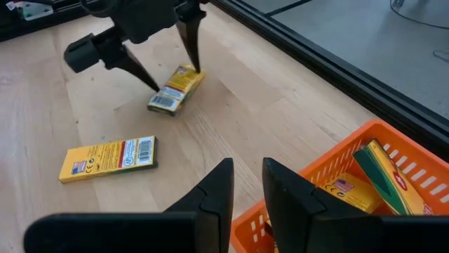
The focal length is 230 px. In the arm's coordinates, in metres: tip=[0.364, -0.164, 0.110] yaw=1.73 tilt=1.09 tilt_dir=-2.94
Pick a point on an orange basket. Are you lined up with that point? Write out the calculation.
Orange basket: at (424, 168)
Where the gripper would land if lowered vertically: (248, 209)
Gap right in the picture ≈ 0.132 m
Gap up in the picture ≈ 0.029 m
Picture right, in the arm's axes = (cos(yaw), sin(yaw)) = (cos(1.73), sin(1.73)) = (-0.159, 0.987)
Picture up, in the arm's axes = (-sin(yaw), cos(yaw)) = (-0.987, -0.159)
Move = gap right · picture right + gap up · picture up = 0.132 · (-0.159, 0.987) + 0.029 · (-0.987, -0.159) = (-0.050, 0.126) m
Goal = tip + move = (0.364, -0.164) + (-0.050, 0.126) = (0.314, -0.038) m
Distance to move = √((-0.050)² + 0.126²) = 0.136 m
Lined up (within 0.02 m)? 0.136 ≥ 0.02, so no
